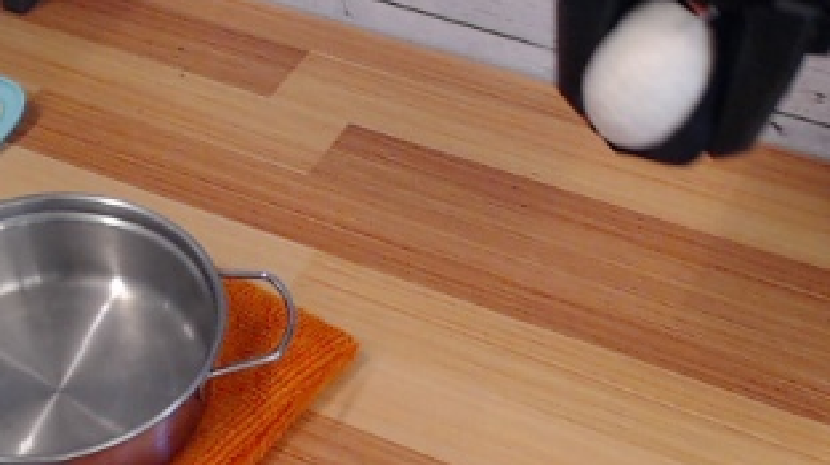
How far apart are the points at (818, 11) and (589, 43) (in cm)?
5.7
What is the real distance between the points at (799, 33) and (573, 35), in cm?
5.6
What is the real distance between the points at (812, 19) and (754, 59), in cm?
1.8
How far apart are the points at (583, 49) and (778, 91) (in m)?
0.049
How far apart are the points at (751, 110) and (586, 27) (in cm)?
4.5
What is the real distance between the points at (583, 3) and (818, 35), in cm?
5.6
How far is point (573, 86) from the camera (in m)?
0.416
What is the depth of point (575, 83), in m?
0.415
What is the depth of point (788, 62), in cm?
38.1
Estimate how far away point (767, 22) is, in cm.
37.7
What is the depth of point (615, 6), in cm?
40.8
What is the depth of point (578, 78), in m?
0.413
